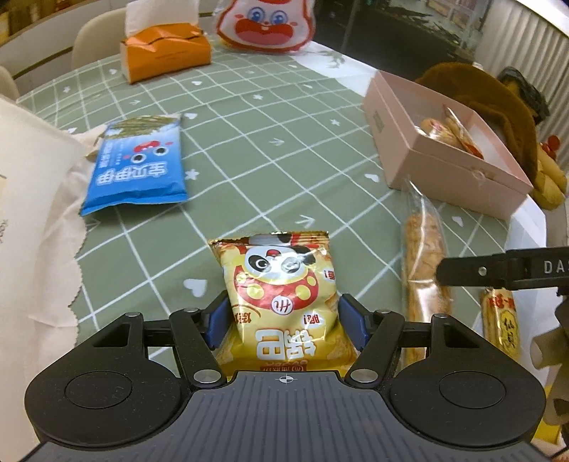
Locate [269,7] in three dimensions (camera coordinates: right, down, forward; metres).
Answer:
(-0.033, -0.458, 0.388)

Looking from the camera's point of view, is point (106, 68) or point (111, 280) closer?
point (111, 280)

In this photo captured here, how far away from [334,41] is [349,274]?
8.208 feet

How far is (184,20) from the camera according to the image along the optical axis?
1.079 feet

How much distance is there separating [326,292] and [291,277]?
0.021 meters

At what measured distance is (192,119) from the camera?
282mm

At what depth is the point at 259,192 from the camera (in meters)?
0.227

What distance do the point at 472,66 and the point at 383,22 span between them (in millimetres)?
1537

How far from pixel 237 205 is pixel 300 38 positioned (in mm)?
477

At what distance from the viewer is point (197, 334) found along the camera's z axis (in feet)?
0.260

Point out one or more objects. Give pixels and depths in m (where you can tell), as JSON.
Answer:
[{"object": "yellow panda snack bag", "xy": [280, 291], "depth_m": 0.135}, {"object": "blue snack bag", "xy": [139, 166], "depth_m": 0.202}, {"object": "brown plush toy", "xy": [498, 99]}, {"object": "green checked tablecloth", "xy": [248, 141], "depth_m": 0.268}, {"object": "cream paper bag", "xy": [28, 213]}, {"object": "rabbit-face bag", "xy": [267, 25], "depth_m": 0.418}]

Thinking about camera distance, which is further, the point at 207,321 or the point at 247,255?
the point at 247,255

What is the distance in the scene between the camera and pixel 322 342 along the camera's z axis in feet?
0.403

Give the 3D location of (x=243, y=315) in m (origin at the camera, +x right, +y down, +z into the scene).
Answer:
(-0.020, 0.038, 0.121)

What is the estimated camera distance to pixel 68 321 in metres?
0.129

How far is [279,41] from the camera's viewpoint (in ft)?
1.489

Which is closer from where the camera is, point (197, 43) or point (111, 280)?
point (111, 280)

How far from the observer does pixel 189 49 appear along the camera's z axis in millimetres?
352
